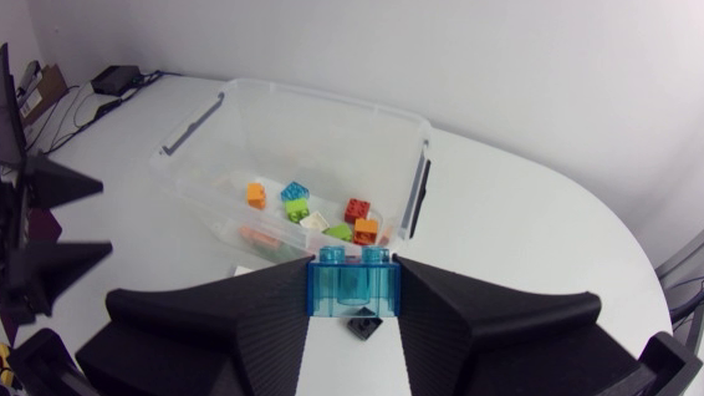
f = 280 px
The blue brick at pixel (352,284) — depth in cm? About 9.4 cm
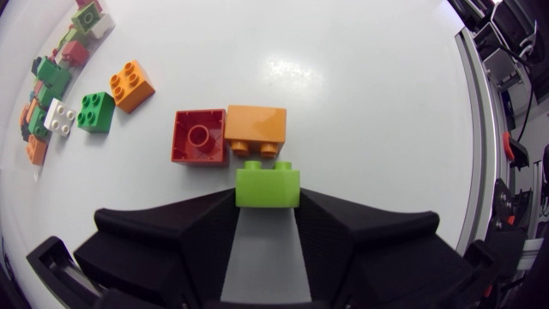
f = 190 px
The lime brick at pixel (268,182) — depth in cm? About 9.5 cm
